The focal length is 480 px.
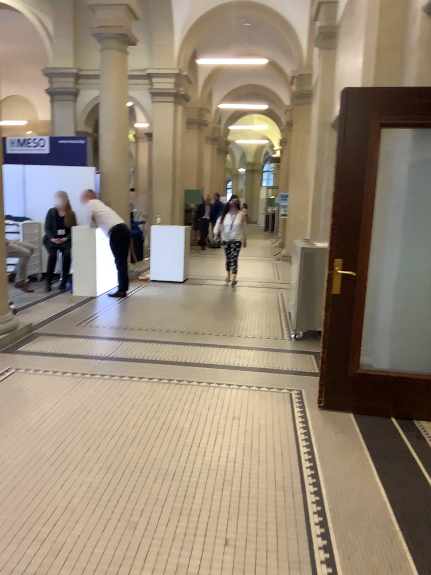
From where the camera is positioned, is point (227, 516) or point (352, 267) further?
point (352, 267)

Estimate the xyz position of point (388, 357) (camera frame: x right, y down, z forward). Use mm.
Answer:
(1289, 563, 3543)

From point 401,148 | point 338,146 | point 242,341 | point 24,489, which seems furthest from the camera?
point 242,341

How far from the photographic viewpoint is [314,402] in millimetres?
3506

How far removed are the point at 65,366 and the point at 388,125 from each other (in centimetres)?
316

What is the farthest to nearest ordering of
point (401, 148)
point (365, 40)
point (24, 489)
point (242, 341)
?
point (242, 341) → point (365, 40) → point (401, 148) → point (24, 489)

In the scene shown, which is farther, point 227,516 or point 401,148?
point 401,148

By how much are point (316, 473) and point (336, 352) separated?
931mm

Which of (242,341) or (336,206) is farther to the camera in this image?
(242,341)

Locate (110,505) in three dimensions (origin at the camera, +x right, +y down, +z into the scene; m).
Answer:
(-0.49, 1.05, 2.25)

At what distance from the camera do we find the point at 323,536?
2.08 m

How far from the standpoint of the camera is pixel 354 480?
2510mm

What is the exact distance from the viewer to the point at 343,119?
10.0 ft

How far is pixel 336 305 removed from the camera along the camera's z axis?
3.20 metres

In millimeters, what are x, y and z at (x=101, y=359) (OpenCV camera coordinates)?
(-1030, 709, 4332)

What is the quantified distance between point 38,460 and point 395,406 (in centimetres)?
231

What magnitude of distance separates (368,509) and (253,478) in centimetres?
58

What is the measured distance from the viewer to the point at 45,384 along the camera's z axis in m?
3.65

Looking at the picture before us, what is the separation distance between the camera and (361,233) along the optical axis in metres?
3.16

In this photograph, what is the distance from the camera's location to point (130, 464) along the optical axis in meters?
2.61

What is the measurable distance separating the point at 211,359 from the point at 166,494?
2116 mm

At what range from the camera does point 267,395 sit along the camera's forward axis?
366 centimetres

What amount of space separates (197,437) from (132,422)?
0.46 meters
